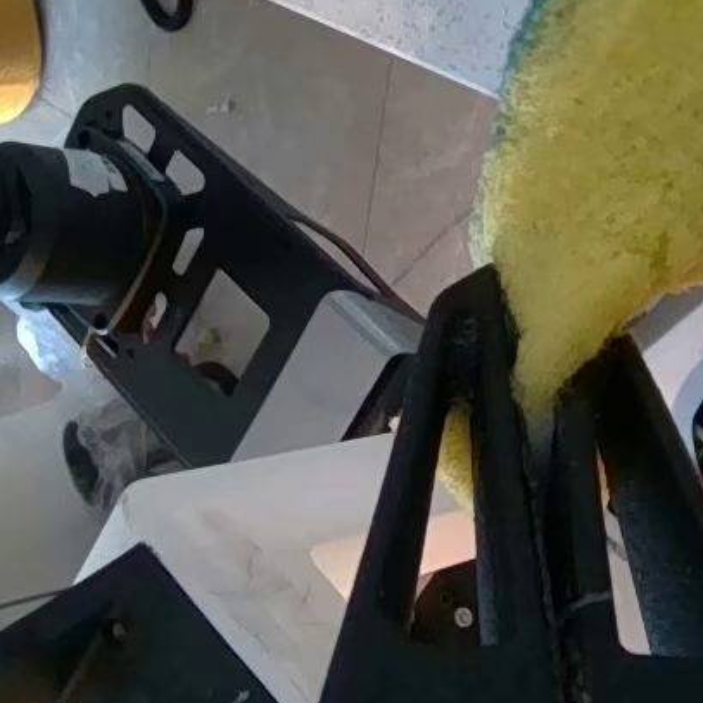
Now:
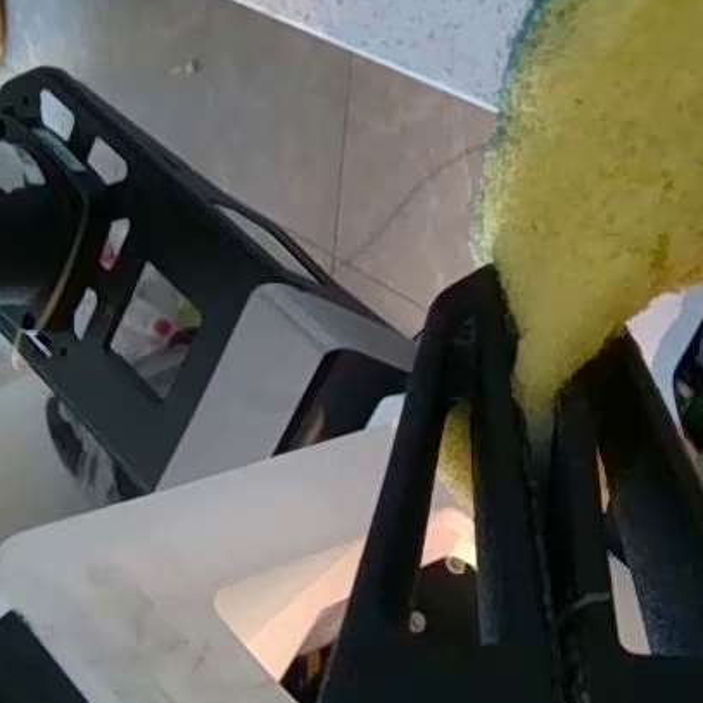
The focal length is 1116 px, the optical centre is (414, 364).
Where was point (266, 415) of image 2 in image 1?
[330, 411]
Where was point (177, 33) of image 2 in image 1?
[214, 74]
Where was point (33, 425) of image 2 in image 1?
[47, 452]
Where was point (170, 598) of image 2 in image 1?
[275, 549]
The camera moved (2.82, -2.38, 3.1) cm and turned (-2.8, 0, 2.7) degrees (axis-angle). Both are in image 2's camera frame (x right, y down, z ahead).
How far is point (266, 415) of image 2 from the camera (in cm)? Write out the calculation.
Match in image 1: (330, 411)
Lens distortion: small
Without the rotation = (330, 411) rotated by (2.8, 0, -2.7) degrees = (331, 360)
Shift in x = 331 - 266 = 65 px
Pixels from centre = 331 - 414 = -83 px
Depth = (focal length * move right - pixels from centre * move ahead) / shift = (1116 * 2.82 - (-83) * 3.1) / 65 = (3147.12 - (-257.3)) / 65 = 3404.42 / 65 = 52.4 cm
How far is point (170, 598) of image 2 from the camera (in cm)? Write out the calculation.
Match in image 1: (275, 549)
Lens distortion: small
Without the rotation = (275, 549) rotated by (2.8, 0, -2.7) degrees = (284, 500)
Shift in x = 284 - 170 = 114 px
Pixels from centre = 284 - 414 = -130 px
Depth = (focal length * move right - pixels from centre * move ahead) / shift = (1116 * 2.82 - (-130) * 3.1) / 114 = (3147.12 - (-403)) / 114 = 3550.12 / 114 = 31.1 cm
